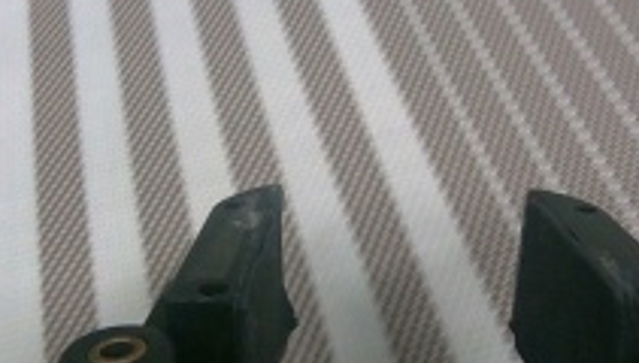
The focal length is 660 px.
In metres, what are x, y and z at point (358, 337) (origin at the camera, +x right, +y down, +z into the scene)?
(0.008, 0.032, 0.131)

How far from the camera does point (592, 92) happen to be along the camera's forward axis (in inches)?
6.43

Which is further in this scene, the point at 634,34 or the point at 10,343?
the point at 634,34

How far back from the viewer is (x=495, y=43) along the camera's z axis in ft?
0.57

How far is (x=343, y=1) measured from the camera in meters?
0.19

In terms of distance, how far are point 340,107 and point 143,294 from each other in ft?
0.21

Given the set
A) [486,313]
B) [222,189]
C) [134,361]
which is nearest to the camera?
[134,361]

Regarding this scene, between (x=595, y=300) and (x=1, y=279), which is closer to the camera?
(x=595, y=300)

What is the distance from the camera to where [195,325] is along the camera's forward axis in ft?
0.25

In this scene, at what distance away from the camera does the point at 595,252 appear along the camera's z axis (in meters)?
0.08

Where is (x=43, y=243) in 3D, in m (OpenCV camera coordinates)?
(-0.062, 0.014, 0.149)

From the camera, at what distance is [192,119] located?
0.547 feet

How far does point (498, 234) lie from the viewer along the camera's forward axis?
14.3 cm

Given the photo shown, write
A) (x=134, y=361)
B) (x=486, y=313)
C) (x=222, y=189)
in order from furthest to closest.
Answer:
(x=222, y=189)
(x=486, y=313)
(x=134, y=361)

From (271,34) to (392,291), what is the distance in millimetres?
83

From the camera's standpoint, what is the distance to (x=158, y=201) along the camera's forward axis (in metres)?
0.15

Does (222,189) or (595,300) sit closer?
(595,300)

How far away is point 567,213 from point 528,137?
0.220 ft

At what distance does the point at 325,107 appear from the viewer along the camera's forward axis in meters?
0.17

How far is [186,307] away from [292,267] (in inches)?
2.65

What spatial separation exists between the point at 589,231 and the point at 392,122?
0.08 m

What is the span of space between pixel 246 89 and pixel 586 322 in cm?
11.2

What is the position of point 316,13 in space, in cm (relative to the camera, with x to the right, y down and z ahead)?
(-0.1, -4.6, 18.5)
